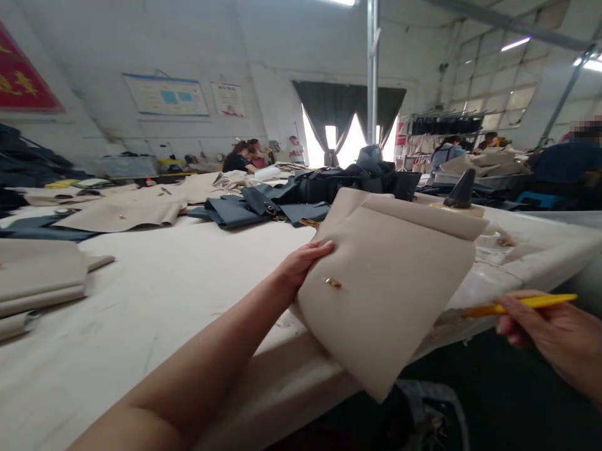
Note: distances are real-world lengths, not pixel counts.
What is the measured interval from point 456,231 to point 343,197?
0.26 m

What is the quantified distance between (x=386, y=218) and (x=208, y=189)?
4.001ft

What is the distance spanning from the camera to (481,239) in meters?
0.45

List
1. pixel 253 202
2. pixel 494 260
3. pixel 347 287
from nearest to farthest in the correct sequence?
1. pixel 347 287
2. pixel 494 260
3. pixel 253 202

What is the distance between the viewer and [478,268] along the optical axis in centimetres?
38.4

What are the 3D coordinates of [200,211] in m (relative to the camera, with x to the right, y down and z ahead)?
(-0.427, -0.079, 0.959)

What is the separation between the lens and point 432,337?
280 mm

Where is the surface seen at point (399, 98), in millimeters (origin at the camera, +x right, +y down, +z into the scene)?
(3920, -6775, 7547)

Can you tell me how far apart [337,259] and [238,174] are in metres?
2.24

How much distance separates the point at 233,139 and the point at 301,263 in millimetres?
7058

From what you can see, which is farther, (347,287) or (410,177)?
(410,177)

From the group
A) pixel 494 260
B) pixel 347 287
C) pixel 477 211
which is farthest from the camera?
pixel 477 211

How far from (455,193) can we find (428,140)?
237.81 inches

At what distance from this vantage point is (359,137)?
676.7 cm

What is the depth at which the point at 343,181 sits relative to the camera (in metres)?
0.83

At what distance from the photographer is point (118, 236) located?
866 millimetres

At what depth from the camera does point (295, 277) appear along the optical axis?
308 mm

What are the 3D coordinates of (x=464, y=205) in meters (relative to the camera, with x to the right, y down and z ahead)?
(0.457, -0.077, 0.494)

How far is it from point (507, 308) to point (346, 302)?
0.17m

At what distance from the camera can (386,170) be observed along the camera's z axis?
0.83 meters

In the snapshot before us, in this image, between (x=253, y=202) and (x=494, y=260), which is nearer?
(x=494, y=260)

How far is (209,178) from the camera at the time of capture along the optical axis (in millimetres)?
1532
